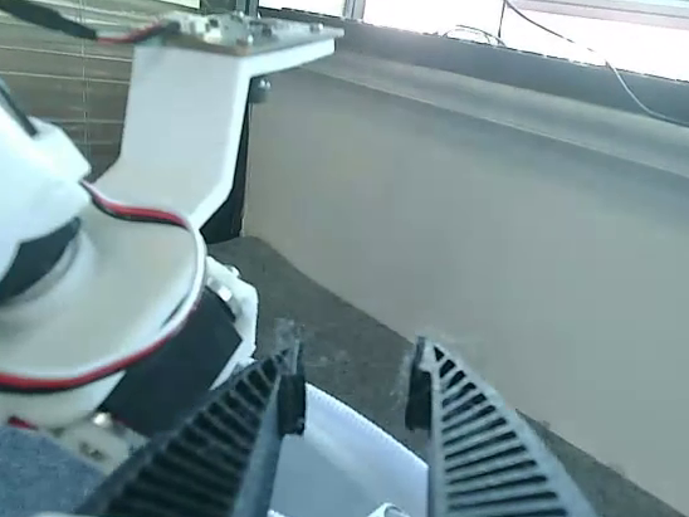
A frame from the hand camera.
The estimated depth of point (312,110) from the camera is 65.9 centimeters.
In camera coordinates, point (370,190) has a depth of 60.9 centimeters.
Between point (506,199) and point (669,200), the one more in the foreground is point (669,200).
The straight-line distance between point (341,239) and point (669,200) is 34.5 centimeters.
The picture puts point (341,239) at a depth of 65.3 centimeters.
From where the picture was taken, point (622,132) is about 39.7 centimeters away.
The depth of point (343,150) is 63.0 centimeters.
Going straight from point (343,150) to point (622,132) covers 30.7 centimeters.
